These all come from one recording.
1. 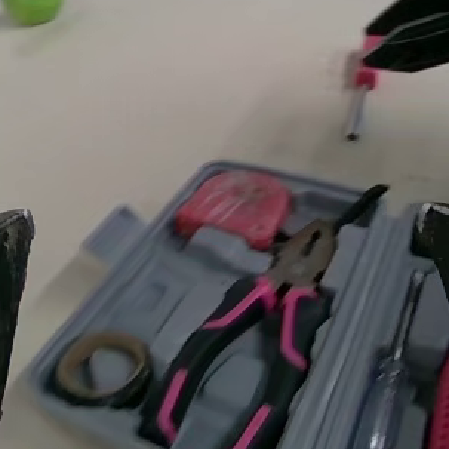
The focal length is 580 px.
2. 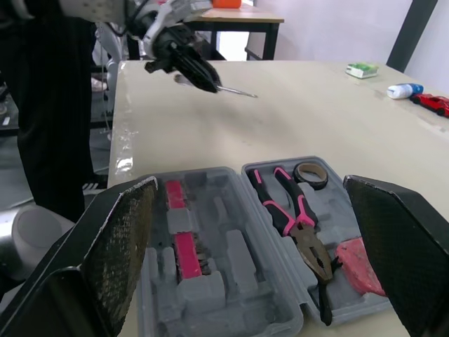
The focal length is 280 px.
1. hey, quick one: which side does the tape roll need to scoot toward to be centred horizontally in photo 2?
left
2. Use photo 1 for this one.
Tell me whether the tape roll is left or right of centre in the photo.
left
